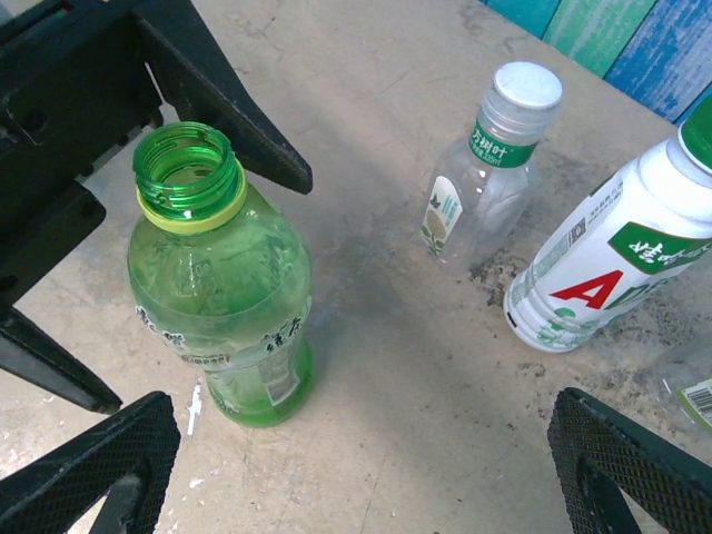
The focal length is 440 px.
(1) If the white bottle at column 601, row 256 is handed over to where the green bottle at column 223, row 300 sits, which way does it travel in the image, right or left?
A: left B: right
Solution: A
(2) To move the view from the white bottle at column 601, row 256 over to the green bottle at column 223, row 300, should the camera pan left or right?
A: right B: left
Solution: B
